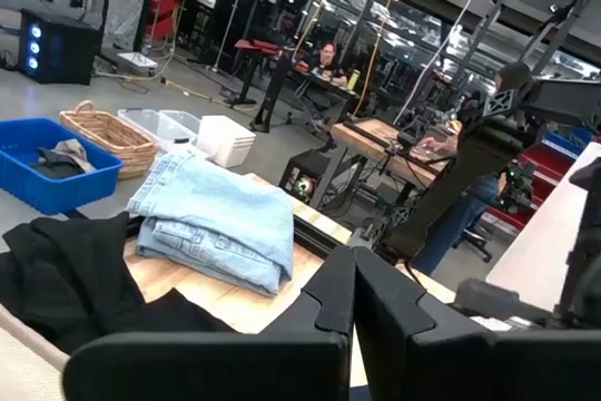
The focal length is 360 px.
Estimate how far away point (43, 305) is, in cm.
37.1
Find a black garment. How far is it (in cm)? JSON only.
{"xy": [60, 282], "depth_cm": 40.2}
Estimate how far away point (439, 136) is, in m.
2.061
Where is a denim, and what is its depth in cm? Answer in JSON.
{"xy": [218, 223], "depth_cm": 58.7}
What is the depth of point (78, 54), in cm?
268.8
